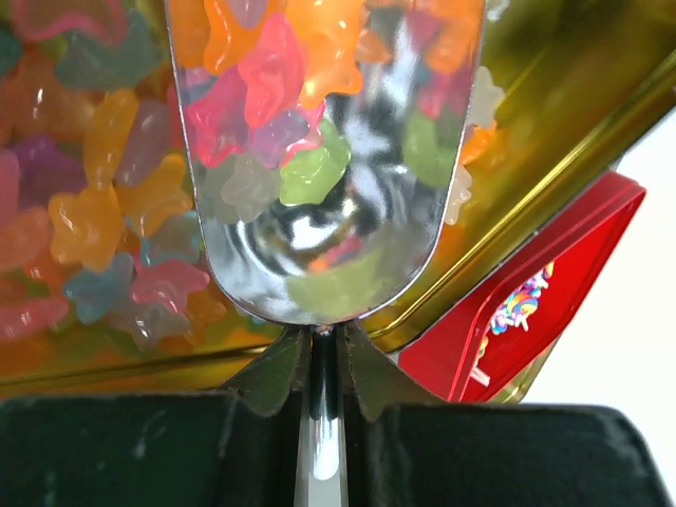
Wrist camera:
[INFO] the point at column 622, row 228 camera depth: 32.5 centimeters
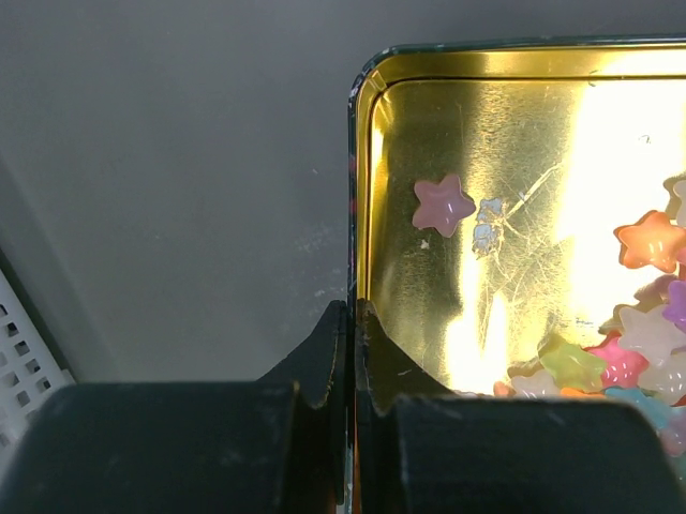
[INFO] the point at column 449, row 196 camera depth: 15.4 centimeters
